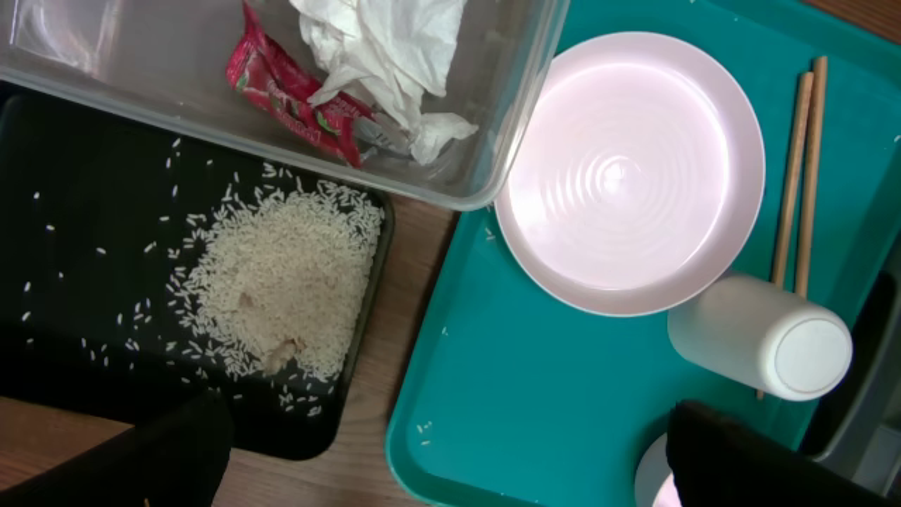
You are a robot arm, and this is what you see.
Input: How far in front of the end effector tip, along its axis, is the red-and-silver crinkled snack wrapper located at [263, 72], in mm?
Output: 203 mm
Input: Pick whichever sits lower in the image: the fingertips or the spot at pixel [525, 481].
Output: the spot at pixel [525, 481]
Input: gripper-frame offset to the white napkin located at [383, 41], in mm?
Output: left by 38 mm; up by 67 mm; forward by 204 mm
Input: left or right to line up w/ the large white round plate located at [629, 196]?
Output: right
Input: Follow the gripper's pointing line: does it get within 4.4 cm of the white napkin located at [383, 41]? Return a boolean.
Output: false
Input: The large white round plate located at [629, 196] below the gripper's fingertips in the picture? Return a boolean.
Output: false
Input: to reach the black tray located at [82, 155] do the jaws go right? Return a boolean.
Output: false
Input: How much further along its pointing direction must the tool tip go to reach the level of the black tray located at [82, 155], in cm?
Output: 22 cm
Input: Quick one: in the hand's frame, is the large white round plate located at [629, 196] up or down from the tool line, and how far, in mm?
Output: down by 32 mm
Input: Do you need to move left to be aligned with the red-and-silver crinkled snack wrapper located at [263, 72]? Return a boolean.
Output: true
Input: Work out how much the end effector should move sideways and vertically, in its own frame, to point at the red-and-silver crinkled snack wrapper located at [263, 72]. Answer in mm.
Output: left by 106 mm; up by 52 mm
